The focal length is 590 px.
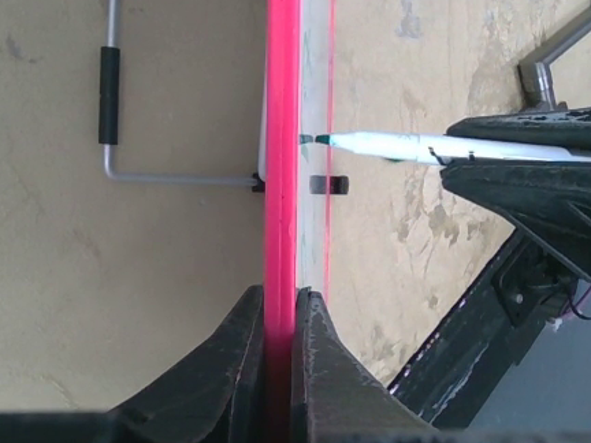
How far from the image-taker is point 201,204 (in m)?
0.374

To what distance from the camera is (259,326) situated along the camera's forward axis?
11.4cm

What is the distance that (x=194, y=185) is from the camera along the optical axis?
1.214ft

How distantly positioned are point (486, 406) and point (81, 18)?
20.11 inches

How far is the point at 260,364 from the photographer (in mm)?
101

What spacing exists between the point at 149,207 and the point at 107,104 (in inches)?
2.54

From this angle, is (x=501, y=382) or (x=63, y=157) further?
(x=501, y=382)

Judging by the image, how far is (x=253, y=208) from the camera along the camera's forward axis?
0.398 m

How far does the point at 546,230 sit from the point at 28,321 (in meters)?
0.263

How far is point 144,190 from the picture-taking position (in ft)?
1.149

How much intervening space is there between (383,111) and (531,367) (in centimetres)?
35.8

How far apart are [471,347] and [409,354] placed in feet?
0.276

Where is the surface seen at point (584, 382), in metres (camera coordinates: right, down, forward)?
(0.363, 0.201, 0.725)

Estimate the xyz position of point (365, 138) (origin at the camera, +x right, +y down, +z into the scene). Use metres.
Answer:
(0.024, -0.028, 0.195)

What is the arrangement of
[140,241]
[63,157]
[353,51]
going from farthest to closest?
[353,51] > [140,241] > [63,157]

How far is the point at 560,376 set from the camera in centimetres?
68.3

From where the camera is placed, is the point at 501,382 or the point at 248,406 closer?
the point at 248,406

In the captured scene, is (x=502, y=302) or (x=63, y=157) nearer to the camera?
(x=63, y=157)

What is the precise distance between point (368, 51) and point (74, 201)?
0.246 meters

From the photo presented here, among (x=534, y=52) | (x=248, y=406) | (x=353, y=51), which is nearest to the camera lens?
(x=248, y=406)

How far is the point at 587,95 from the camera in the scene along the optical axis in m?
0.659

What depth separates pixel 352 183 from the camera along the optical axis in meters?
0.452

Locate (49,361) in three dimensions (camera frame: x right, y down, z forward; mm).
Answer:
(-135, 77, 329)
